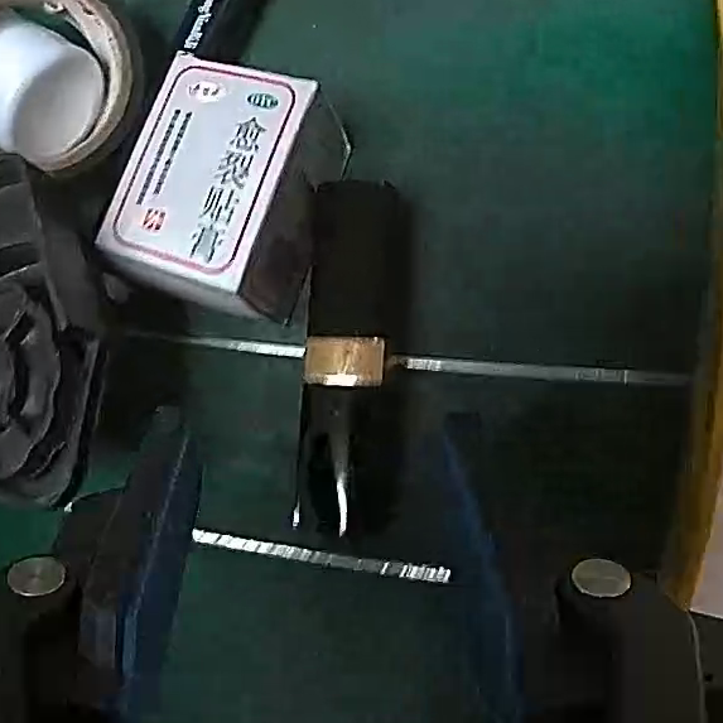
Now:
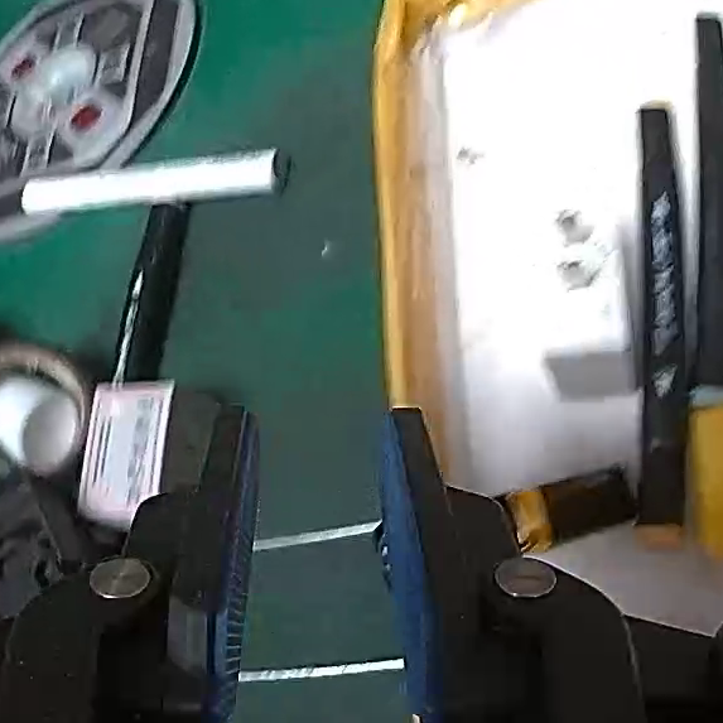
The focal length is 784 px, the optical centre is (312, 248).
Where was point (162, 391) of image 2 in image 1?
[292, 88]
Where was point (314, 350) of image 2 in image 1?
[497, 89]
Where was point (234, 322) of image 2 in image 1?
[375, 18]
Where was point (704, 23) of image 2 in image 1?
out of view
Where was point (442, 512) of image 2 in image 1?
on the gripper
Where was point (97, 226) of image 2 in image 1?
out of view
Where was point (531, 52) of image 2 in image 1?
out of view
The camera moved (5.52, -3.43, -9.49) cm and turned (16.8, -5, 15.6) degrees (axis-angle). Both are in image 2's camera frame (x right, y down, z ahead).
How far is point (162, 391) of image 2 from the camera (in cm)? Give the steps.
In image 1: (292, 88)
Lens distortion: small
Without the rotation = (292, 88) rotated by (-16.8, 5, -15.6) degrees = (349, 319)
Disparity in x = 349 - 162 = 187 px
Pixels from centre = 349 - 312 = 37 px
Depth = (focal length * move right - pixels from centre * move ahead) / disparity = (784 * 5.52 - 37 * (-9.49)) / 187 = (4327.68 - (-351.13)) / 187 = 4678.81 / 187 = 25.0 cm
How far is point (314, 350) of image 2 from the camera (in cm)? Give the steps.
In image 1: (497, 89)
Lens distortion: small
Without the rotation = (497, 89) rotated by (-16.8, 5, -15.6) degrees = (546, 265)
Disparity in x = 546 - 314 = 232 px
Pixels from centre = 546 - 312 = 234 px
Depth = (focal length * move right - pixels from centre * move ahead) / disparity = (784 * 5.52 - 234 * (-9.49)) / 232 = (4327.68 - (-2220.66)) / 232 = 6548.34 / 232 = 28.2 cm
